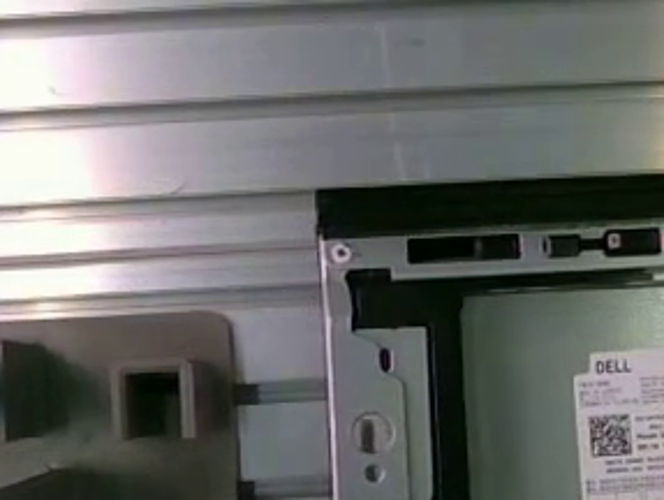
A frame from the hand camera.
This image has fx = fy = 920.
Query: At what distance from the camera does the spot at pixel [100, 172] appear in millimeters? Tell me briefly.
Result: Close to 391 mm.
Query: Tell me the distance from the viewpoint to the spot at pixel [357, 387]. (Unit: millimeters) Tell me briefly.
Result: About 206 mm from the camera.
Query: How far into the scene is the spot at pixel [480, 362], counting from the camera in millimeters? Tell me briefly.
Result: It's about 221 mm away.
